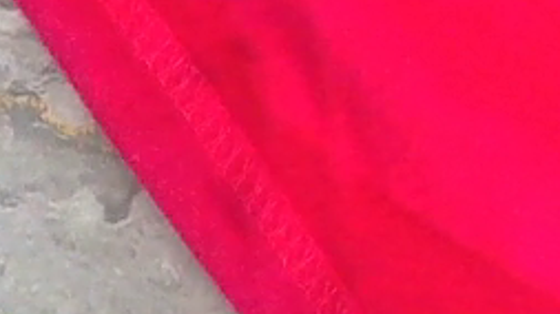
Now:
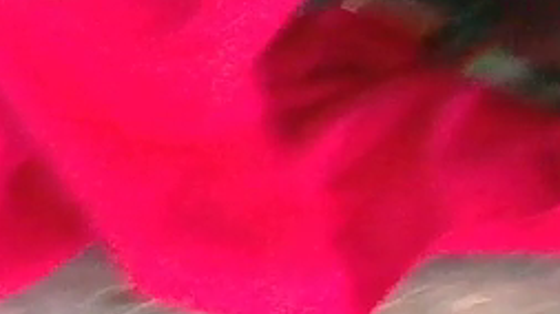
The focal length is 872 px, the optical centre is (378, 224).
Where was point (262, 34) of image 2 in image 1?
moved
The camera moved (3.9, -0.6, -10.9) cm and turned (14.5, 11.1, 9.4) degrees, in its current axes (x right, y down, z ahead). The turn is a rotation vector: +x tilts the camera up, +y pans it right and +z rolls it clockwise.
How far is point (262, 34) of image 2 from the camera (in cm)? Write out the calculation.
In image 1: it moved, so can't triangulate
Depth ≈ 20.4 cm
